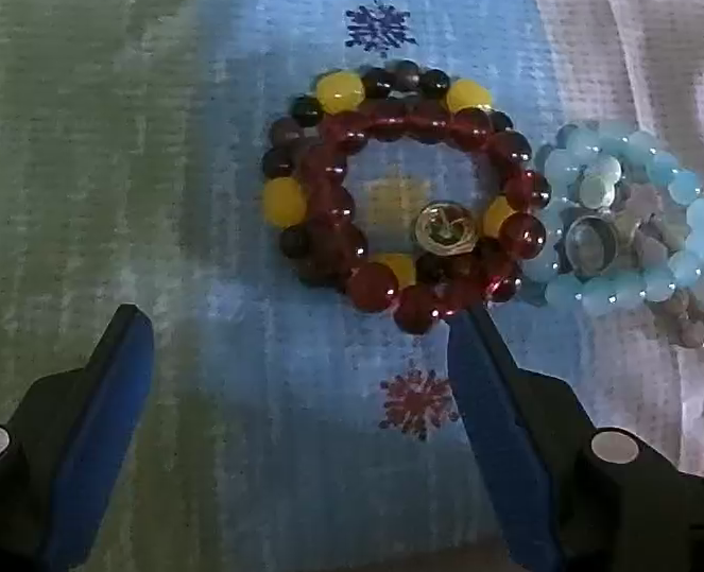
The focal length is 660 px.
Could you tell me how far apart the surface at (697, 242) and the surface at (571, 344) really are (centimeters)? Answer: I'd say 5.6 centimeters.
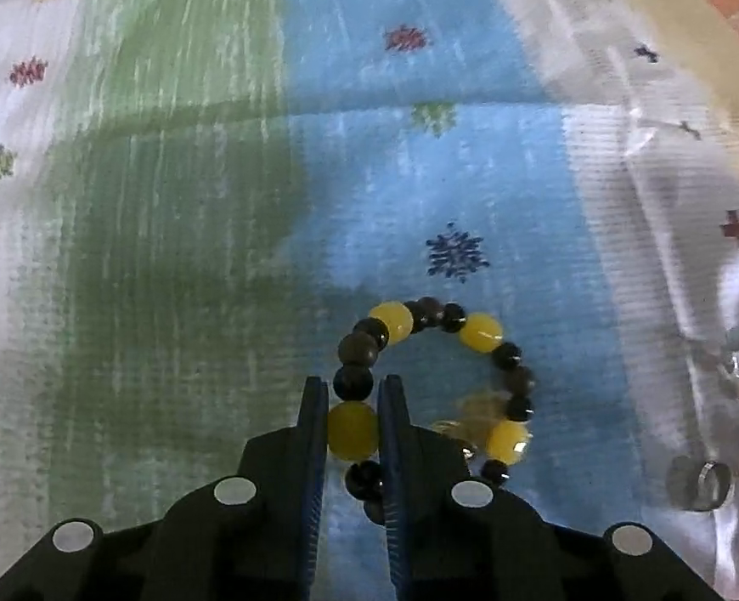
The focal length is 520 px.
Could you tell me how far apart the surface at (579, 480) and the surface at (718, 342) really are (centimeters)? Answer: I'd say 9.0 centimeters.
